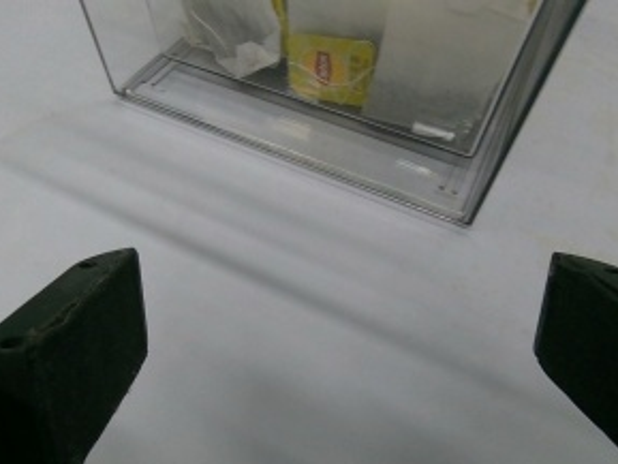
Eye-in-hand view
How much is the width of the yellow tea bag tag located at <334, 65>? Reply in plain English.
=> I'd say 31 millimeters.
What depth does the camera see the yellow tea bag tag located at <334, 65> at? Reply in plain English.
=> I'd estimate 167 millimeters.
